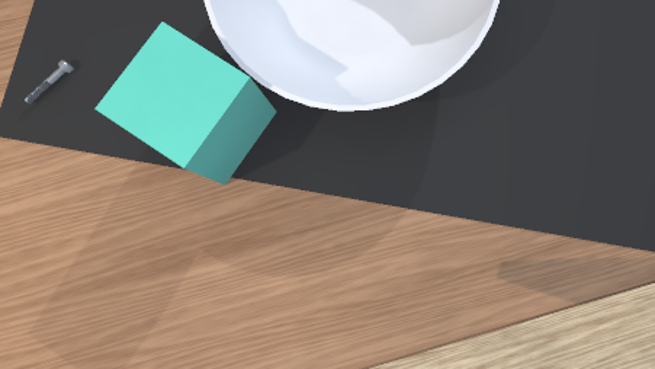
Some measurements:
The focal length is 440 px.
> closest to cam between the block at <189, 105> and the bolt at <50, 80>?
the block
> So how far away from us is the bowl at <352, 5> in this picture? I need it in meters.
roughly 0.276 meters
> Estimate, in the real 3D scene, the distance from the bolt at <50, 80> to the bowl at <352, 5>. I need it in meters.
roughly 0.191 meters
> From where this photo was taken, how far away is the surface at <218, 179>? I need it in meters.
roughly 0.261 meters
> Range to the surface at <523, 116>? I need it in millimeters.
roughly 256 millimeters
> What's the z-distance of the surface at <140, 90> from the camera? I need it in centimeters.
roughly 22.9 centimeters
